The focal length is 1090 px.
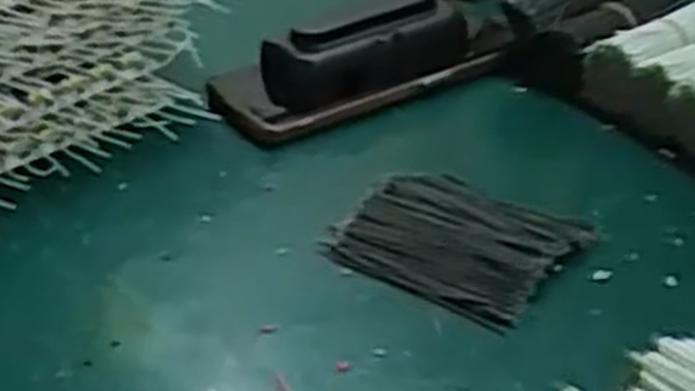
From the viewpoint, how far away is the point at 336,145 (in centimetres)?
53.9

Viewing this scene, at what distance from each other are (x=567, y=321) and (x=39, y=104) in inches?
10.89

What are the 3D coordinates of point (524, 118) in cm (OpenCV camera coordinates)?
(8.6, -3.7, 53.4)

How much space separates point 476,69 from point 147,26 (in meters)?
0.170

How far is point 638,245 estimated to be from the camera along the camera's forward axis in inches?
17.05

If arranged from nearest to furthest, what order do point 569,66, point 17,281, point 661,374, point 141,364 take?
point 661,374 < point 141,364 < point 17,281 < point 569,66

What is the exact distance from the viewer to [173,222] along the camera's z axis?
1.572 feet

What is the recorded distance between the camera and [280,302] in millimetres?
424

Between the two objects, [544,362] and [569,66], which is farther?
[569,66]

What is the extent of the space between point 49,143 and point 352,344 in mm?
214

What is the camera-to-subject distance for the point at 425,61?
0.559 m

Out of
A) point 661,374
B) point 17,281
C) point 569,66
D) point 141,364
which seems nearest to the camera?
point 661,374

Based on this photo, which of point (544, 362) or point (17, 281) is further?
point (17, 281)

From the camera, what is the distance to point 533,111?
53.5cm

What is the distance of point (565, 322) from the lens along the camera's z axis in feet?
1.312

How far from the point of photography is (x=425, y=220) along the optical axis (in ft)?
1.468

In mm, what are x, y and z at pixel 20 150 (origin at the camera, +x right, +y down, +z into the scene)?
(-157, -22, 520)

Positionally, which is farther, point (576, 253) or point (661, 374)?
point (576, 253)

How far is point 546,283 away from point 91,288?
0.182 m

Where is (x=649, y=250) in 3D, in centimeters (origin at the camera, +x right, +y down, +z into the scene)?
(11.7, 2.1, 42.9)

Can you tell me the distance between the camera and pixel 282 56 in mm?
556

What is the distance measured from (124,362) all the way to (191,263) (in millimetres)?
66

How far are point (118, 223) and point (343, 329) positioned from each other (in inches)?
5.28
